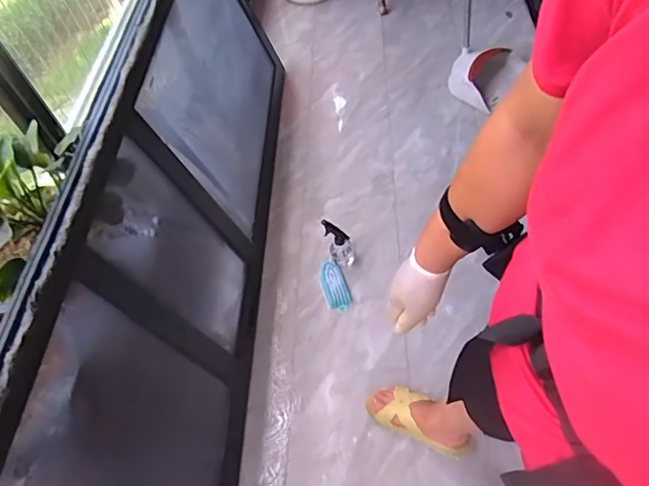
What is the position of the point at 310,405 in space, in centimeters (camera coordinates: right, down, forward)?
(-3.2, 39.1, 124.0)

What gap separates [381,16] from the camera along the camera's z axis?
6.853 feet

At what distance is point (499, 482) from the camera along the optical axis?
3.539 feet

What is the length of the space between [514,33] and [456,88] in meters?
0.40

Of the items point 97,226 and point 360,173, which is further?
point 360,173

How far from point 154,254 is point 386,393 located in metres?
0.61

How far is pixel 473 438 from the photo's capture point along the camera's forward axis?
1103 millimetres

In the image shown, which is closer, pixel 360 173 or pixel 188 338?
pixel 188 338

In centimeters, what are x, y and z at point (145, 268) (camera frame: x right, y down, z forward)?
(-37.1, 5.3, 108.1)

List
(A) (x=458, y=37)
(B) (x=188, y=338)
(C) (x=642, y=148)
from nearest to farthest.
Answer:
(C) (x=642, y=148) < (B) (x=188, y=338) < (A) (x=458, y=37)

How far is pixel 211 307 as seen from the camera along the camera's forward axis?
1.30 metres

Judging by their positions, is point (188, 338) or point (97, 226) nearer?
point (97, 226)

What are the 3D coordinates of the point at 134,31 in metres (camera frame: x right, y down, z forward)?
(-0.414, -0.462, 1.140)

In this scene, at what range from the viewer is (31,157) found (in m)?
0.94

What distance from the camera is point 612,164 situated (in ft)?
0.78

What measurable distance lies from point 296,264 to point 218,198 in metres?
0.28

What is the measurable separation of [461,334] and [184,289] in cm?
67.1

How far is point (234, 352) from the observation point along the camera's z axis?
4.213ft

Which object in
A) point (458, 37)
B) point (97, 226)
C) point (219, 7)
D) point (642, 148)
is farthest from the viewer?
point (458, 37)

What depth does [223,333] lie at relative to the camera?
1.32m

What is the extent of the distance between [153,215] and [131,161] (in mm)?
147

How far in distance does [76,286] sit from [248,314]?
0.57 meters

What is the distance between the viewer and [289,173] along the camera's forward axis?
1.67 m
